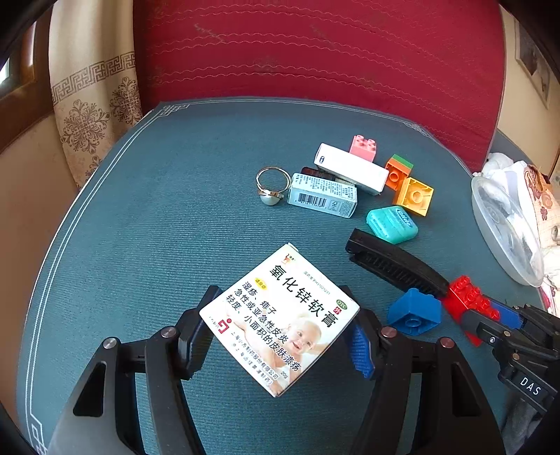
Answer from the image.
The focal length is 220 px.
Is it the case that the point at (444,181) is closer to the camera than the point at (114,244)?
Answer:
no
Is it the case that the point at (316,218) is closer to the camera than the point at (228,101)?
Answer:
yes
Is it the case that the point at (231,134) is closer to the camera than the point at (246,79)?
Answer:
yes
